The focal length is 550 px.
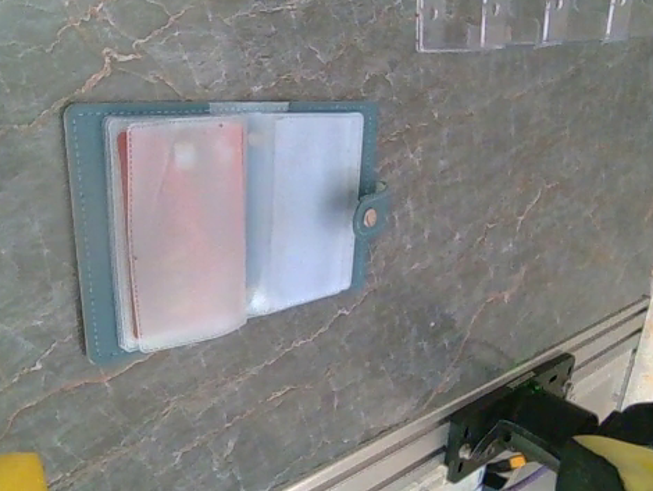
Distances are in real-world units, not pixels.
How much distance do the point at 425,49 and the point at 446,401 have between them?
27.0cm

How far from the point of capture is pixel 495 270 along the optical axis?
43.2 cm

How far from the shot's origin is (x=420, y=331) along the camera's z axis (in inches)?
15.14

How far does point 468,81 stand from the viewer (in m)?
0.345

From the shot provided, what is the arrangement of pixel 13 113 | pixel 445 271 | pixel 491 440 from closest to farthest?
pixel 13 113 < pixel 445 271 < pixel 491 440

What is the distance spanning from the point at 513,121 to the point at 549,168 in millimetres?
76

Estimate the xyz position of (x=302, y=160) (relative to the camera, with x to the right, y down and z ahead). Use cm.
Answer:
(-1.2, -4.0, 26.1)

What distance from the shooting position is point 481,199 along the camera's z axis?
39.0 cm

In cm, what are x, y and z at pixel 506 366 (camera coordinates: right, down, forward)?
(16.0, 10.8, 49.4)

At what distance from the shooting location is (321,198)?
276 millimetres

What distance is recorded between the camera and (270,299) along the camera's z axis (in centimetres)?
26.8

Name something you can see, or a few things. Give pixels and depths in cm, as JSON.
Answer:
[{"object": "red card", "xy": [185, 226], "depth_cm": 21.9}]

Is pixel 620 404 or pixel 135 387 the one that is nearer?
pixel 135 387

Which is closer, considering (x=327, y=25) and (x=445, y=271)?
(x=327, y=25)

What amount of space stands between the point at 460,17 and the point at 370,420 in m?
0.261

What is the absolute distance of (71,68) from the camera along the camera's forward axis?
0.190 m

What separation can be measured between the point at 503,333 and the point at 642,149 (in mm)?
253

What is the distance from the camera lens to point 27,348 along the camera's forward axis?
204 mm
